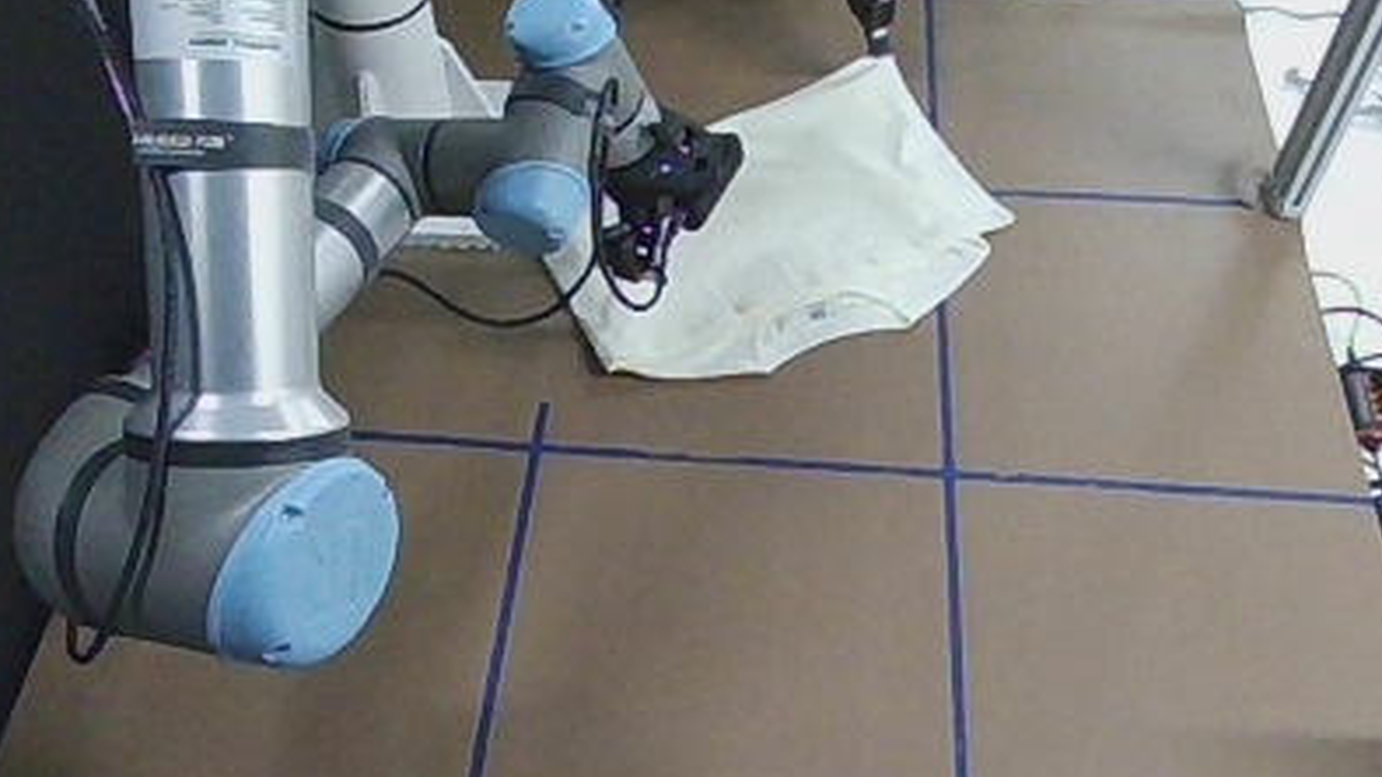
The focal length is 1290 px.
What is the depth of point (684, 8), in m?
1.656
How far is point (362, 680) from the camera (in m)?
1.104
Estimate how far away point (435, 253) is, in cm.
140.0
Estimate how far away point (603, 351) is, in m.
1.307
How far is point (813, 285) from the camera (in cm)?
137.0
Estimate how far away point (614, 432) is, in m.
1.262
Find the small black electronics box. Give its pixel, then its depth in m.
(1373, 393), 1.376 m
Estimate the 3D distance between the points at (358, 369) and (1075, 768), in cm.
78.1
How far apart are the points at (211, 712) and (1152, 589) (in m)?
0.827
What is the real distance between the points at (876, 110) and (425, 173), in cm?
71.6
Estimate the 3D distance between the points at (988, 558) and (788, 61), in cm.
73.5
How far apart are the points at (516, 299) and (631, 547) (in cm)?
33.5
